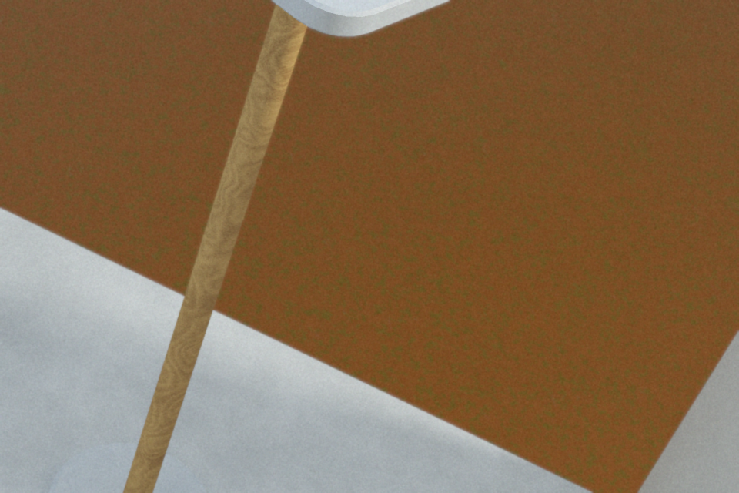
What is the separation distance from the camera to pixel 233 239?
53.5 centimetres

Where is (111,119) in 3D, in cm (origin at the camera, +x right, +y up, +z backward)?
(-34.8, 17.2, -217.2)

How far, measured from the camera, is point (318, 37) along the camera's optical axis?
8.128 ft

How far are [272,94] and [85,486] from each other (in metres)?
0.21

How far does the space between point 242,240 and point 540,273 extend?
1.382 ft

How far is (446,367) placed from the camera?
2002mm

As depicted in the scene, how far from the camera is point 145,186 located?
82.20 inches

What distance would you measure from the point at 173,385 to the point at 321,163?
1670 millimetres

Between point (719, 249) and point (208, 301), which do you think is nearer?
point (208, 301)

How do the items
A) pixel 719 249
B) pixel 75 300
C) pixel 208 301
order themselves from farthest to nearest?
1. pixel 719 249
2. pixel 75 300
3. pixel 208 301

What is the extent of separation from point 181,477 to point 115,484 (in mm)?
27

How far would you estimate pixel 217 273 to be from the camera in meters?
0.54

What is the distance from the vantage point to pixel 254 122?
19.79 inches

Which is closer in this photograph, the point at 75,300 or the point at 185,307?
the point at 185,307

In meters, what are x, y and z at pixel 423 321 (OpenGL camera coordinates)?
(0.069, -0.096, -2.055)

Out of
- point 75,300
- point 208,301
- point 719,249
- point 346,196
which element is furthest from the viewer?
point 719,249

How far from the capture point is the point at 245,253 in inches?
80.67

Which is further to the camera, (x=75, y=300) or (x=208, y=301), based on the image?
(x=75, y=300)

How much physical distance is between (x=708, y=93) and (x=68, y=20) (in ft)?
3.54

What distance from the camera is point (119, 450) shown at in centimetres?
64.5

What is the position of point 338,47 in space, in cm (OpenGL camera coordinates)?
(-4.8, 30.5, -247.3)

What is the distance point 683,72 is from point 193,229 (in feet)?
3.47

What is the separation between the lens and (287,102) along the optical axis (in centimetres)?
232.5
